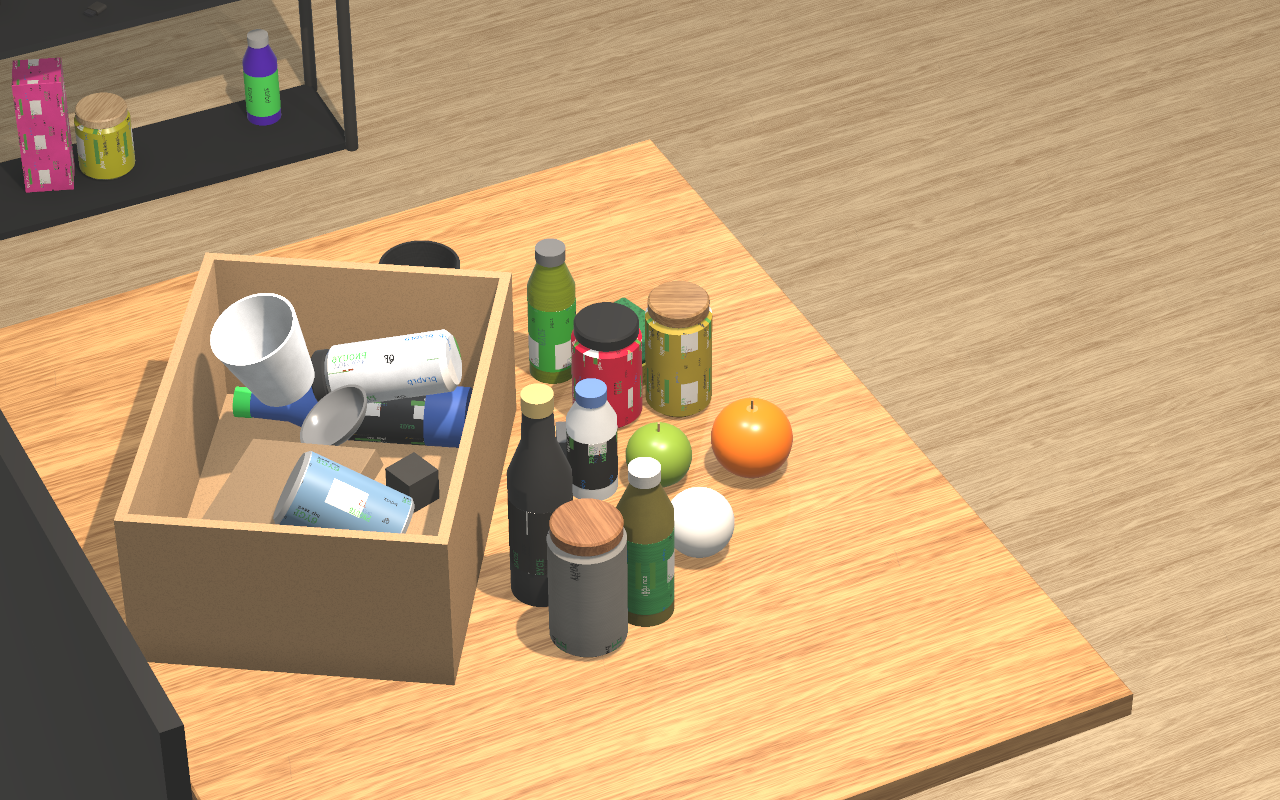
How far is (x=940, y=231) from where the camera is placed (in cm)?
520.1

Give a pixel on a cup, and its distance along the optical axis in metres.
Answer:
(264, 348), 3.619 metres

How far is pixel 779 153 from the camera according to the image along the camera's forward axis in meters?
5.348

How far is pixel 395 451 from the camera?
368.5 cm

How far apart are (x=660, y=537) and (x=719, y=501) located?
0.411 feet

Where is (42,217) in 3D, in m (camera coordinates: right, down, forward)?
(-0.827, -0.253, 5.220)

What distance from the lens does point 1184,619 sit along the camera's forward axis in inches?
180.42

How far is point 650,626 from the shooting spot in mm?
3490

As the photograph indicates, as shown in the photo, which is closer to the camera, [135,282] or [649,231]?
[649,231]

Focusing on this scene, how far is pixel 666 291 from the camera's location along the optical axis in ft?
12.064

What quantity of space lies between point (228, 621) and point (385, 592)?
0.154 m

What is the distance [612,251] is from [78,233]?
1.474 metres

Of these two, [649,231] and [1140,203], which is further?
[1140,203]

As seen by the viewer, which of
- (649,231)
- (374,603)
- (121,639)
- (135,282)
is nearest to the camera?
(121,639)

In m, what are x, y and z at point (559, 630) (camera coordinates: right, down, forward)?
(-0.073, 0.210, 3.444)

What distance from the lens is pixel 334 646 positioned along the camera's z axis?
11.213 ft

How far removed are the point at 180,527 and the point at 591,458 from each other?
1.449 feet

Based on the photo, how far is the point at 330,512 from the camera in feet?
11.092
